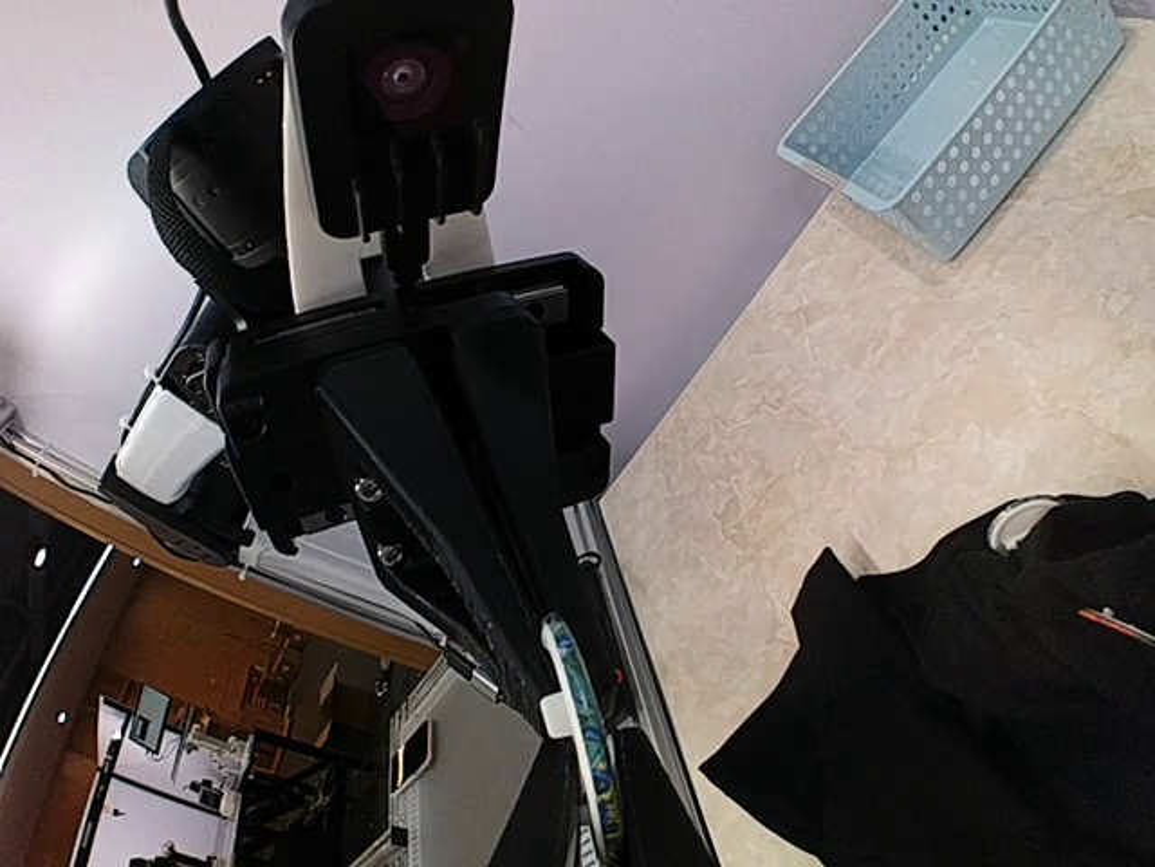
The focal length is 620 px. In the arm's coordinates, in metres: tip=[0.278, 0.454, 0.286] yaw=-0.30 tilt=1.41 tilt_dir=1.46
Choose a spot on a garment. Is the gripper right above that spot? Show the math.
Garment: at (951, 721)
Going straight down, the gripper lands at: (1013, 815)
Gap right in the image ≈ -0.013 m
Gap up in the image ≈ 0.058 m
Image right, in the arm's axes = (cos(yaw), sin(yaw)) = (cos(-0.30), sin(-0.30)) = (0.955, -0.296)
Image up, in the arm's axes = (-sin(yaw), cos(yaw)) = (0.296, 0.955)
Move = gap right · image right + gap up · image up = -0.013 · (0.955, -0.296) + 0.058 · (0.296, 0.955) = (0.005, 0.059) m
New position = tip + move = (0.278, 0.454) + (0.005, 0.059) = (0.283, 0.513) m
Distance to move = √(0.005² + 0.059²) = 0.059 m
Lined up (within 0.02 m)? 0.059 ≥ 0.02, so no
